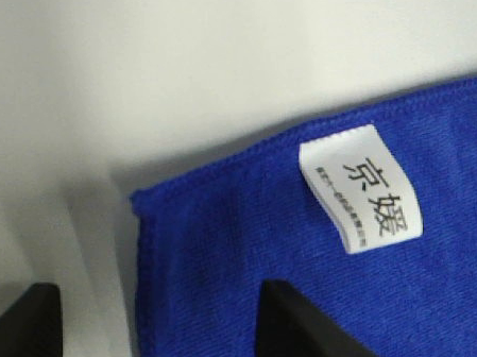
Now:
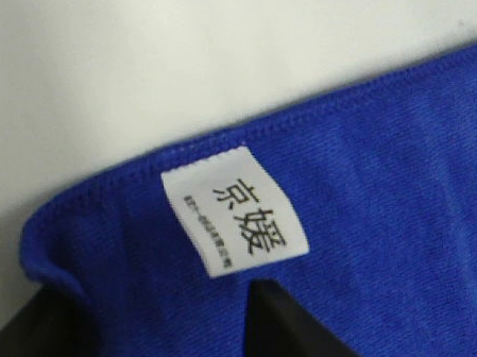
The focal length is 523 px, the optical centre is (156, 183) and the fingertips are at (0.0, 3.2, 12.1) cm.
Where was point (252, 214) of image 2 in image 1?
[383, 198]
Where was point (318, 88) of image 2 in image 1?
[434, 77]
